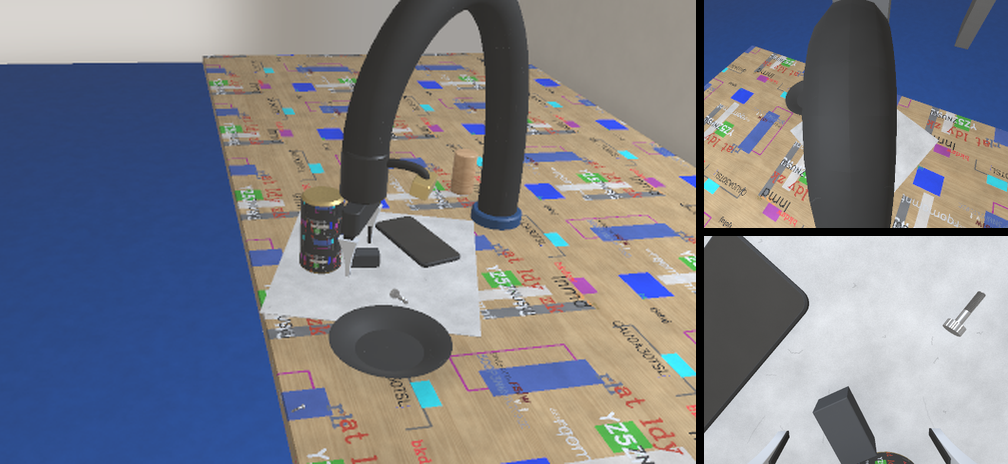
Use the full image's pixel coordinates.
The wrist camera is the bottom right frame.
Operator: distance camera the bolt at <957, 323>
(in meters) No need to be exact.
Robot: About 0.13 meters
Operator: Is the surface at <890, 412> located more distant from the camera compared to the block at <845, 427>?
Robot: Yes
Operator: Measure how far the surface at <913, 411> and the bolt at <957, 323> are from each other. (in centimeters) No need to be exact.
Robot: About 8 centimeters
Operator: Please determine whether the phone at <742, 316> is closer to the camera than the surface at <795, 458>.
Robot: Yes
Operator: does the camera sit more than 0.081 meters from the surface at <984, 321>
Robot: Yes
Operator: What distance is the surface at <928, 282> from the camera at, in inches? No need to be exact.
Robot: About 5 inches
